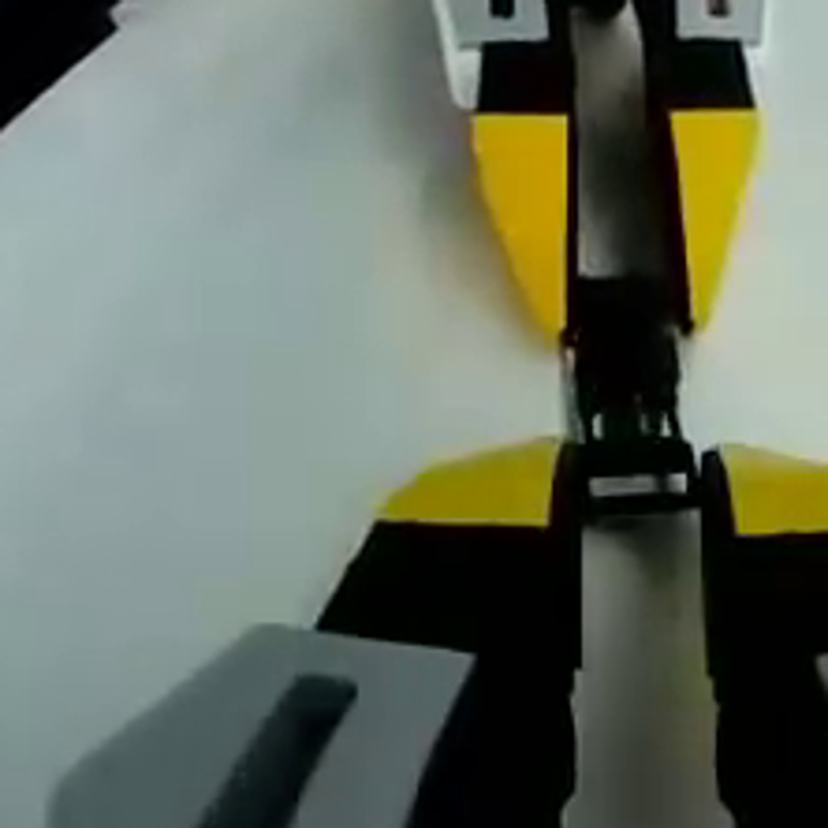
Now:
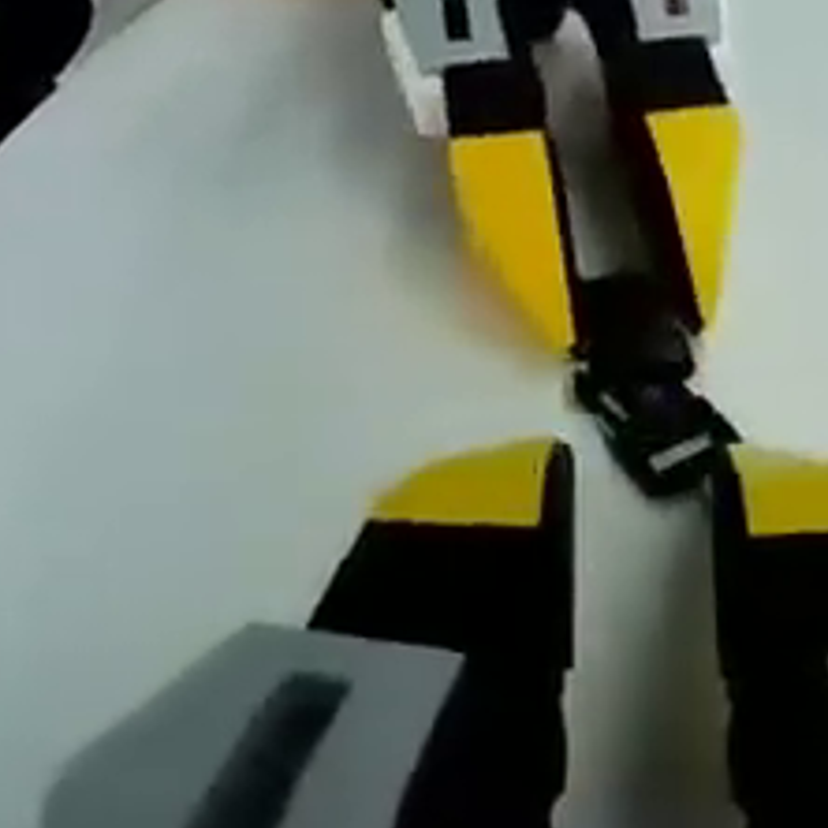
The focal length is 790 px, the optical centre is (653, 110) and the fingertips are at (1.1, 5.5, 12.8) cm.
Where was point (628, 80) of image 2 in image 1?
[661, 76]
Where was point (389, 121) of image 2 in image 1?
[430, 91]
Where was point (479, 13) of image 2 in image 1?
out of view
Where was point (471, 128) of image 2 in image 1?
[499, 106]
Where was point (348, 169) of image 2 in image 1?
[394, 128]
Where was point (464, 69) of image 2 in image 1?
[502, 46]
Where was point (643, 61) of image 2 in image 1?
[676, 58]
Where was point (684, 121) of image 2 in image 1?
[706, 122]
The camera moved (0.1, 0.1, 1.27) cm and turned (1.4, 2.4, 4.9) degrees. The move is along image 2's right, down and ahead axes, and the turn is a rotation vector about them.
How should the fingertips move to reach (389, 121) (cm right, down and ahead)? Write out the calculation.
Match in image 1: (430, 91)
Lens distortion: too large to triangulate
Estimated depth ≈ 24.1 cm
Right of the camera ≈ -8.4 cm
Down from the camera ≈ 0.3 cm
From the fingertips = (right, down, depth) - fingertips = (-8.4, 0.3, 24.1) - (1.1, 5.5, 12.8) = (-9.5, -5.2, 11.3) cm
Between the fingers? no
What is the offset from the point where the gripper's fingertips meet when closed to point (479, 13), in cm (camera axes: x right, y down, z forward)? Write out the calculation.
Match in image 1: out of view, so can't triangulate
Estimated depth ≈ 18.0 cm
Right of the camera ≈ -4.1 cm
Down from the camera ≈ -2.3 cm
From the fingertips = (right, down, depth) - fingertips = (-4.1, -2.3, 18.0) - (1.1, 5.5, 12.8) = (-5.2, -7.8, 5.2) cm
Between the fingers? no
